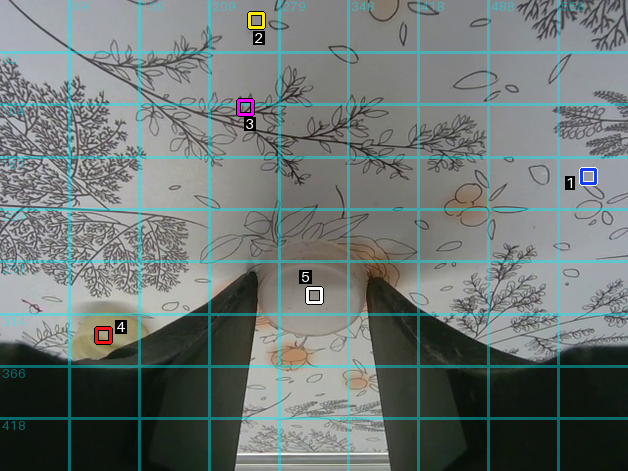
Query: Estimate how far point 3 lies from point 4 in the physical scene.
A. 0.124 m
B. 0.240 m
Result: A. 0.124 m
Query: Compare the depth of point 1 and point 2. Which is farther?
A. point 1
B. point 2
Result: A. point 1
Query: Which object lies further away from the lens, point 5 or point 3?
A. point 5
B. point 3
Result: A. point 5
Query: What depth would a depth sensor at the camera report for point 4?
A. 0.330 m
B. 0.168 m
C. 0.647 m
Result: B. 0.168 m
